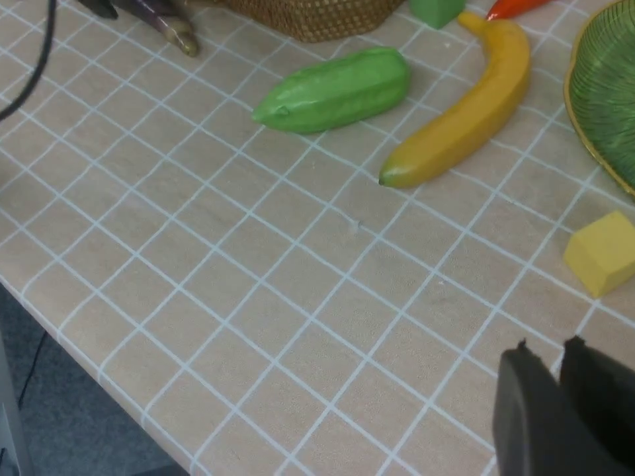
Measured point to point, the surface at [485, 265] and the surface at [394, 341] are 8.5 cm apart.
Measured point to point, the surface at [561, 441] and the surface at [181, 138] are 49.5 cm apart.
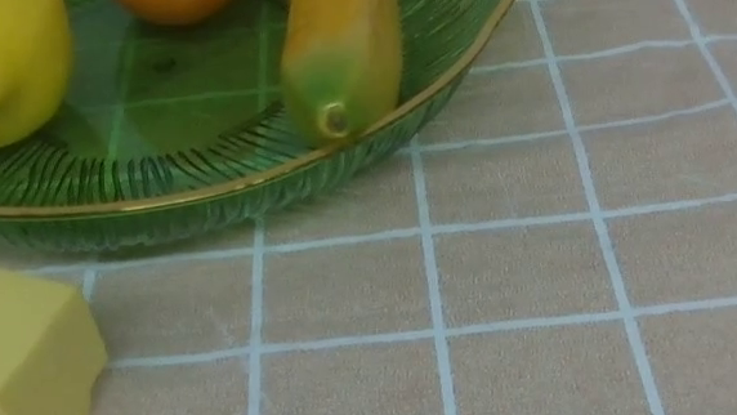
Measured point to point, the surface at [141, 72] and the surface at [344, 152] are 12.8 cm apart.
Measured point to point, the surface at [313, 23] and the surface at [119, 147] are 8.3 cm apart.
